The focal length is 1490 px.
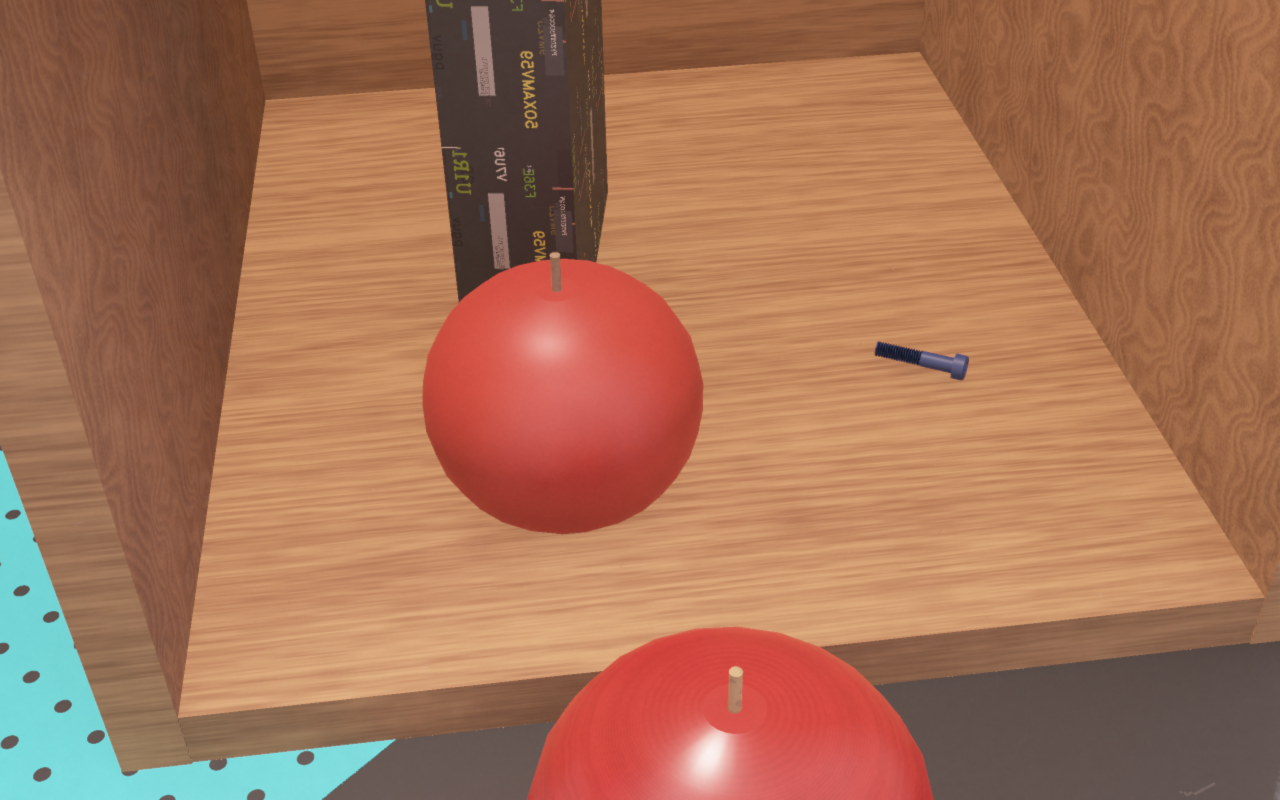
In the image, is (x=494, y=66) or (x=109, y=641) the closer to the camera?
(x=109, y=641)

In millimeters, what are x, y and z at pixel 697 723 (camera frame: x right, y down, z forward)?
(11, 60, 275)

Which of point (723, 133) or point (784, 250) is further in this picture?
point (723, 133)

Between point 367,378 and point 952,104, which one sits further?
point 952,104

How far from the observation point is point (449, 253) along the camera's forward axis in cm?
51.0

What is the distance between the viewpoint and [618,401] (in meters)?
0.36

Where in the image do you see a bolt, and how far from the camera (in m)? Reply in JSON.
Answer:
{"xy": [925, 359], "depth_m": 0.450}

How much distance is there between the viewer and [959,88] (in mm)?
579

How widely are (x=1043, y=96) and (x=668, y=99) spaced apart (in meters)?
0.16

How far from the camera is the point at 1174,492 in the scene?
0.41 meters

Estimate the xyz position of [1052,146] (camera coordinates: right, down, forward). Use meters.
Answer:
(0.136, -0.083, 0.490)

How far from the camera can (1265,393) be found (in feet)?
1.21

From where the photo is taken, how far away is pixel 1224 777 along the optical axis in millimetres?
356

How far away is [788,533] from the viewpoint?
39.9 centimetres

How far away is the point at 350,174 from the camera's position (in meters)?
0.55

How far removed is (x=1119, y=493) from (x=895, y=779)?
0.16 meters

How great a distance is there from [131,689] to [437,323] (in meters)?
0.17

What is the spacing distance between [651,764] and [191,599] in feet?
0.52
